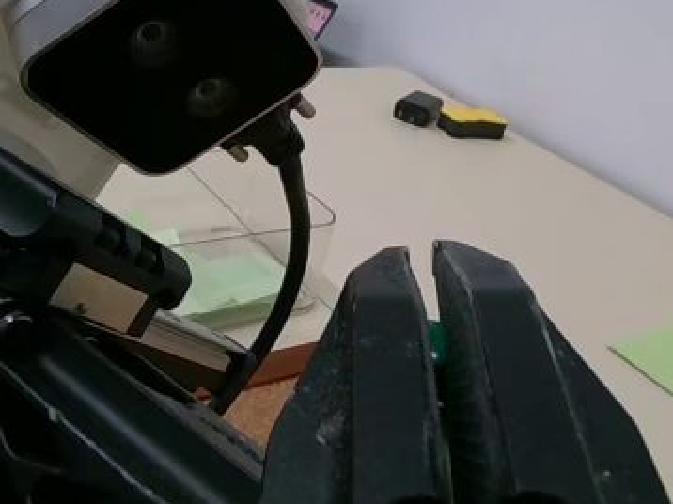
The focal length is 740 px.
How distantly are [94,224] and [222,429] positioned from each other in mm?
35

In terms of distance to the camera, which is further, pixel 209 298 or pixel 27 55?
pixel 209 298

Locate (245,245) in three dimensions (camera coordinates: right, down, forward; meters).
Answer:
(-0.051, -0.004, 0.418)

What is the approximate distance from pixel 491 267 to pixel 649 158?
704mm

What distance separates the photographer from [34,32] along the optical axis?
110 millimetres

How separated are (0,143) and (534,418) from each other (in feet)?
0.32

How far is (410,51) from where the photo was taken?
3.085ft

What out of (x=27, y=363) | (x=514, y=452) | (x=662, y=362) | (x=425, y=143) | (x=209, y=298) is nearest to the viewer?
(x=514, y=452)

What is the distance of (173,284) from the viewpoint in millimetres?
124

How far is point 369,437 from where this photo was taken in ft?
0.21

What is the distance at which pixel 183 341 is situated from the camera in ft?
0.47

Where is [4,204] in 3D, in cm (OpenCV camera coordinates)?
(-4.5, -0.7, 10.2)

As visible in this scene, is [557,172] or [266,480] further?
[557,172]

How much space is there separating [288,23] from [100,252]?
48 mm

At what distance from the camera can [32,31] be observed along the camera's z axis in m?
0.11

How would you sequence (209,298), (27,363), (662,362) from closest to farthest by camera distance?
1. (27,363)
2. (209,298)
3. (662,362)

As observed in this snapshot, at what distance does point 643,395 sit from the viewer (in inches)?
16.87

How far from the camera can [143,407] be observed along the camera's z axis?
0.310 ft

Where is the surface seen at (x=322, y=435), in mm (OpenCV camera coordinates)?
(-1, 16, 66)

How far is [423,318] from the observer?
77mm

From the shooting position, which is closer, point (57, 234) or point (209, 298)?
point (57, 234)

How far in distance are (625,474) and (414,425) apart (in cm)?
1.8
